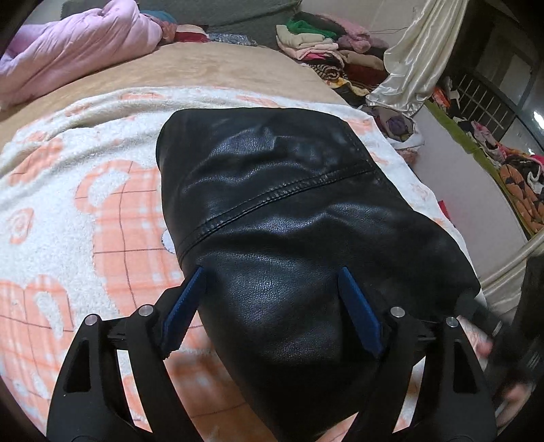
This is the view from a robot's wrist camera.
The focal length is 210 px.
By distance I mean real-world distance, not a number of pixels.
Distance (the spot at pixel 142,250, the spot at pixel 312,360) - 17 cm
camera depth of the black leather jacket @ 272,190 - 14 cm
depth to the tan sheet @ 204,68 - 55 cm
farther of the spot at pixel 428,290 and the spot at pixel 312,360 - the spot at pixel 428,290
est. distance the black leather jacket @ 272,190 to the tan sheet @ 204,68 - 68 cm
